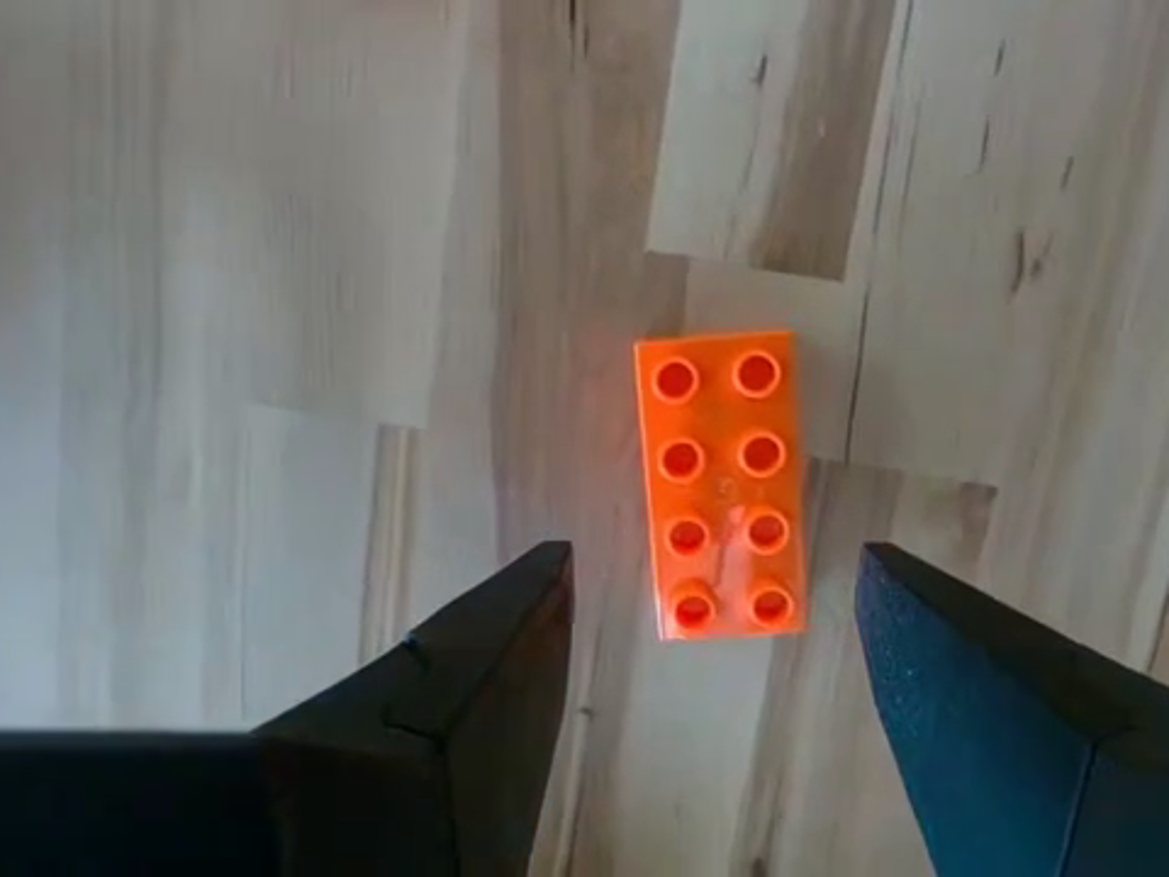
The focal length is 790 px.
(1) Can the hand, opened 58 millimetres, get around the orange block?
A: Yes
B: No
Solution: A: Yes
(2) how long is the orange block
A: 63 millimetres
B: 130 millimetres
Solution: A: 63 millimetres
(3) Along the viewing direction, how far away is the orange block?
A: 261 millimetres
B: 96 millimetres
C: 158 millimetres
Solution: C: 158 millimetres
